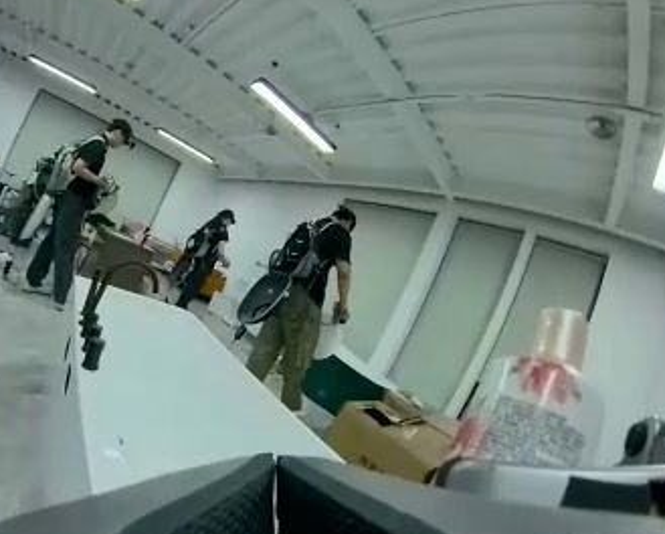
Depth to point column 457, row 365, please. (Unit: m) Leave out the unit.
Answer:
3.19
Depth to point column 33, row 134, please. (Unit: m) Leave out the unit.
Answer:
3.74
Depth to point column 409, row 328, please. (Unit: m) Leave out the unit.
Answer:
3.59
